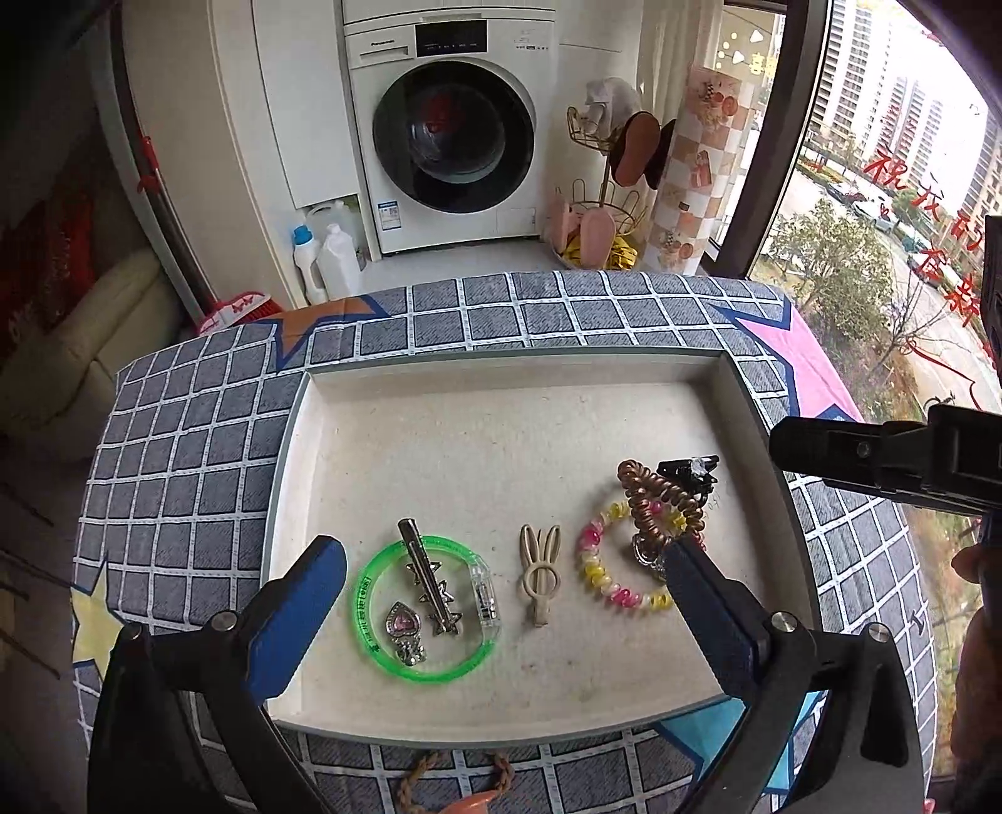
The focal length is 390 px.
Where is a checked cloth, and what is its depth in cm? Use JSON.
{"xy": [188, 439], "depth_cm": 23.5}
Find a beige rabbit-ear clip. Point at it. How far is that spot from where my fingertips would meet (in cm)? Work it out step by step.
Where the fingertips would meet: at (504, 528), depth ~ 13.1 cm
Beige rabbit-ear clip: at (540, 577), depth ~ 18.7 cm
Forward = object depth - fingertip depth = 18.7 - 13.1 = 5.6 cm
Right of the fingertips ~ 1.8 cm
Down from the fingertips ~ 4.1 cm
Straight-line distance = sqrt(forward**2 + right**2 + down**2) = sqrt(5.6**2 + 1.8**2 + 4.1**2) = 7.2 cm
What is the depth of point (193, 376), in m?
0.27
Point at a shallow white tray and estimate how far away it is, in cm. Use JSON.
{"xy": [501, 370], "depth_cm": 24.3}
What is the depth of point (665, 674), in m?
0.16
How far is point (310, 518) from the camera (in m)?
0.21
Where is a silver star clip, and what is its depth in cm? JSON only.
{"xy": [431, 580], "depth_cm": 17.6}
